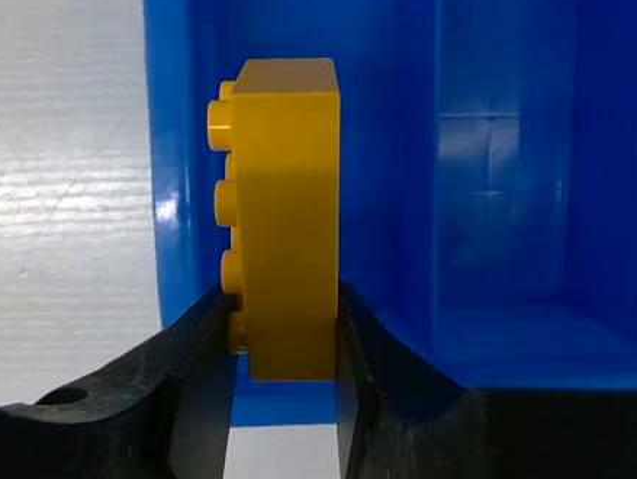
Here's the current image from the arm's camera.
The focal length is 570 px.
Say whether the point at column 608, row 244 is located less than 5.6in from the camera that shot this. No.
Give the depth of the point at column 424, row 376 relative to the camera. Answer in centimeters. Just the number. 8.6
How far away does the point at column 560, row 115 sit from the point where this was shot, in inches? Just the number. 10.2
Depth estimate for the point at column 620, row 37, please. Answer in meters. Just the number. 0.224
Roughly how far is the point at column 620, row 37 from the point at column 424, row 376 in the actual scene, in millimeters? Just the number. 200
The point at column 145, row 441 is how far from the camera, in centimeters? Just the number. 6.7
